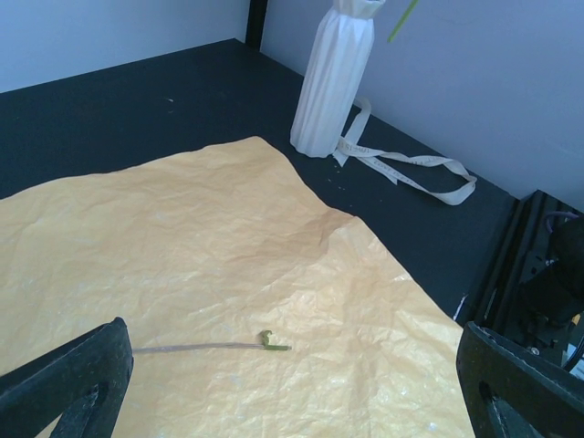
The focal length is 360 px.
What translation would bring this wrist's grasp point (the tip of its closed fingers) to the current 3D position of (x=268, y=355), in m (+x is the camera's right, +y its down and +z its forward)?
(-0.026, 0.099, 0.258)

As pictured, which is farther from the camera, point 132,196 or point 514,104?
point 514,104

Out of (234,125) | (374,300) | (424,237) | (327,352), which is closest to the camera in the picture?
(327,352)

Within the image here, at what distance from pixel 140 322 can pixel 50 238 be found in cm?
14.4

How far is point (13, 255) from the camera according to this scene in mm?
362

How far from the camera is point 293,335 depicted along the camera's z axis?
374 mm

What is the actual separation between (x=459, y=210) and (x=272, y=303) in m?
0.38

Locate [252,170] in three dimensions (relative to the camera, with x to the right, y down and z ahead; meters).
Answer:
(-0.062, -0.076, 0.533)

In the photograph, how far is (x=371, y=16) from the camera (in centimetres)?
45.6

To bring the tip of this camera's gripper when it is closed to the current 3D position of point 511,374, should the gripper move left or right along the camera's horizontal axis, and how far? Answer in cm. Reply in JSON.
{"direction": "right", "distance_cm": 4.4}

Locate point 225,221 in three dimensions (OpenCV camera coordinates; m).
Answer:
(-0.086, 0.000, 0.456)

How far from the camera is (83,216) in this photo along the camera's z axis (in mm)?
411

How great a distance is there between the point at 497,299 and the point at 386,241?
0.539 feet

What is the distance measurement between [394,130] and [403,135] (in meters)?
0.02

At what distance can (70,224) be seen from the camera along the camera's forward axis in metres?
0.40

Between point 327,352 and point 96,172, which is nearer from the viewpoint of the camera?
point 327,352

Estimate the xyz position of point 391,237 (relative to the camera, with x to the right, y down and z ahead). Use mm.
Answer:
(139, 23, 509)

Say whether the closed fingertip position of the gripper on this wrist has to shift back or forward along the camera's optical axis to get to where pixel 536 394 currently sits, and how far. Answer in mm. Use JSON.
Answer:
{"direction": "back", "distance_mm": 30}

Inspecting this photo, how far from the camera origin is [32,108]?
1.717ft

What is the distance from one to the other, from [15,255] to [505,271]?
0.61 metres

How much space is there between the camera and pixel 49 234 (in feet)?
1.27

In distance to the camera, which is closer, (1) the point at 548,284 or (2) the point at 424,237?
(1) the point at 548,284

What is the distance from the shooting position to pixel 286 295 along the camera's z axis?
0.40m

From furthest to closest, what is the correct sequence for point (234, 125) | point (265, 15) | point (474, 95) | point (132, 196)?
point (265, 15), point (474, 95), point (234, 125), point (132, 196)

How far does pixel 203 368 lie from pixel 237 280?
10.1 centimetres

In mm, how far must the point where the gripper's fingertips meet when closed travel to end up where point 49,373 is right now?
55

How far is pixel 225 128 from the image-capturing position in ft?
1.96
